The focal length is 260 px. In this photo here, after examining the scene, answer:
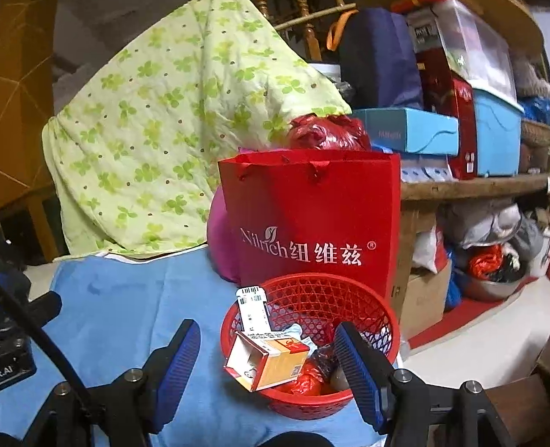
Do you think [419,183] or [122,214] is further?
[122,214]

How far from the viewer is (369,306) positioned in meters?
0.373

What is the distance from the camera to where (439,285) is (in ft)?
2.785

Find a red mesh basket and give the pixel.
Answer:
[371, 315]

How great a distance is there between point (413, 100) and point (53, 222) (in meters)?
1.642

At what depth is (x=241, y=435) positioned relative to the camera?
0.928 ft

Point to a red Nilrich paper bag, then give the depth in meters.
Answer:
[316,227], 0.412 meters

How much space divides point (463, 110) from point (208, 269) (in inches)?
37.29

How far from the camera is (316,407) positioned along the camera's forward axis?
251 mm

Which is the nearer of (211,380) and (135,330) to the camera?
(211,380)

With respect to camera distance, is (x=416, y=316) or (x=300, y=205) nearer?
(x=300, y=205)

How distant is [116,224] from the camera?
1015 mm

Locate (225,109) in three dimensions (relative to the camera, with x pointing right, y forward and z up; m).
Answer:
(-0.184, 0.913, 0.439)

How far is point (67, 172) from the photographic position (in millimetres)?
973

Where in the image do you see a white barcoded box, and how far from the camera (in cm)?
(255,309), 34.9 cm

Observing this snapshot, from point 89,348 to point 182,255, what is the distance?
0.514m

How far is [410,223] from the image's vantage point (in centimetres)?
63.7

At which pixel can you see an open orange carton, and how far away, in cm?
[269,360], 22.7 cm

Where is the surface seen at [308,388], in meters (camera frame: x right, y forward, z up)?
(0.044, 0.275, -0.203)

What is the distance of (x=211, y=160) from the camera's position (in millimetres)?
1100

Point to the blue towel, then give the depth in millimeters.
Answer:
(125,303), 640 millimeters

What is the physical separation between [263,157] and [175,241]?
683 millimetres
